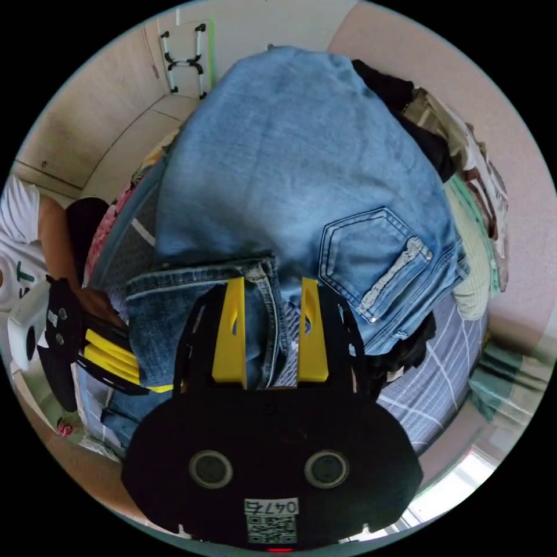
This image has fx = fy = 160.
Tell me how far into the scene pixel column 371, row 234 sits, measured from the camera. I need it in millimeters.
Close to 206 millimeters.
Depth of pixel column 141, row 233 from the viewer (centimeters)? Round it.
I'd say 22 centimeters.
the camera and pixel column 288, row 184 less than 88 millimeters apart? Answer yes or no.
no
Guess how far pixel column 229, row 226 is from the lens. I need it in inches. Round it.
It's about 8 inches away.
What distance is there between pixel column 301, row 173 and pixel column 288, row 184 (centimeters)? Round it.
Roughly 2 centimeters in a straight line.
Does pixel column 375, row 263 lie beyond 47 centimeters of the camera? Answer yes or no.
no
